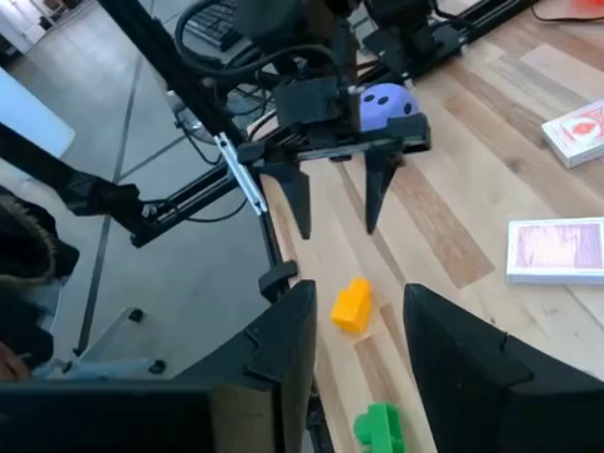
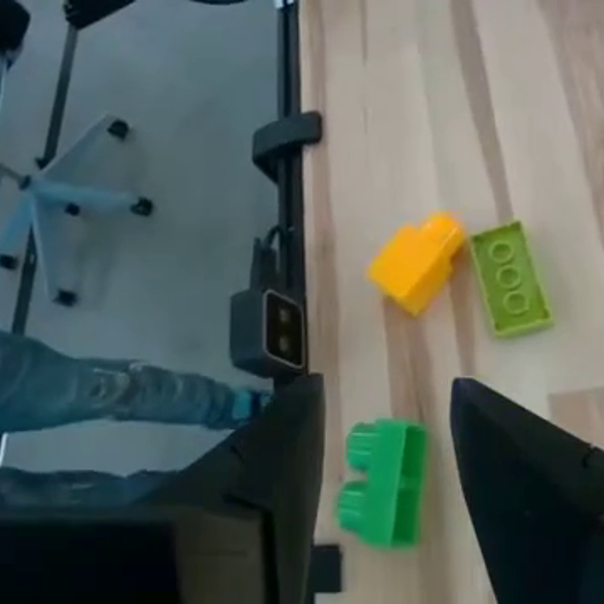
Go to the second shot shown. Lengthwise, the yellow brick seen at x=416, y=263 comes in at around 6.2 cm.
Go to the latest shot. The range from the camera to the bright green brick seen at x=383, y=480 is 28.1 cm.
